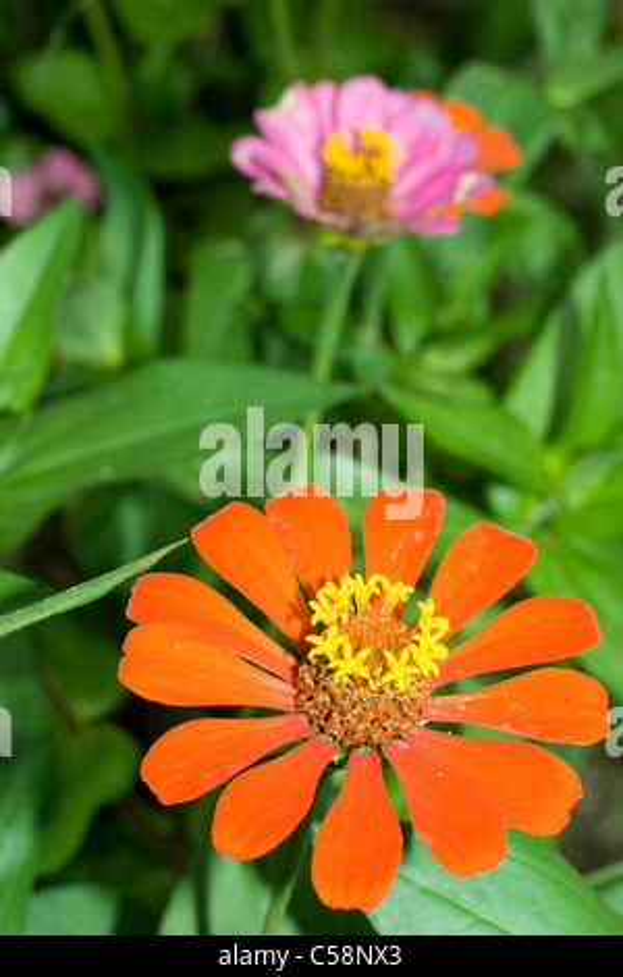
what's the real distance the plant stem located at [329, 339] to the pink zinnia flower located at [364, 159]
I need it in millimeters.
37

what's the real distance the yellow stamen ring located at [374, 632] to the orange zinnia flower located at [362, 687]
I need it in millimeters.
10

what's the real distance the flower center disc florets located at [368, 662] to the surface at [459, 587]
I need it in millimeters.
17

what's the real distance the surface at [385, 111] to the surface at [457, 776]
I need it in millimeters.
160

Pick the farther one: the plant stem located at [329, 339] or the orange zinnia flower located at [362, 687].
plant stem

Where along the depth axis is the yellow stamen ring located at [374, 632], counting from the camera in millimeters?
256

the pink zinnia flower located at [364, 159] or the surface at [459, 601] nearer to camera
surface at [459, 601]

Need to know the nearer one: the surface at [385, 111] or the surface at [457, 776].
surface at [457, 776]

